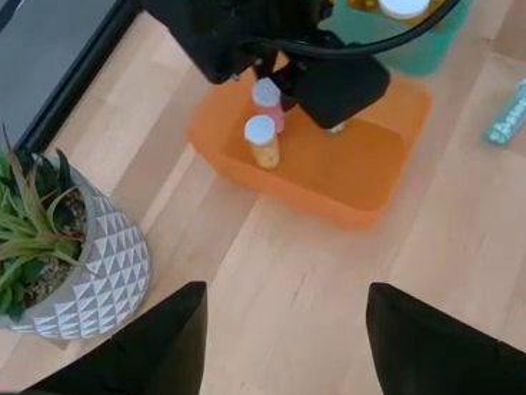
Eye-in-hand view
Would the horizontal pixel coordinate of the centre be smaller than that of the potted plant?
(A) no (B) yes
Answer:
(A)
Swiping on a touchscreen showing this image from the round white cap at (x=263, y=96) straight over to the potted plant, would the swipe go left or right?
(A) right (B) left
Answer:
(B)
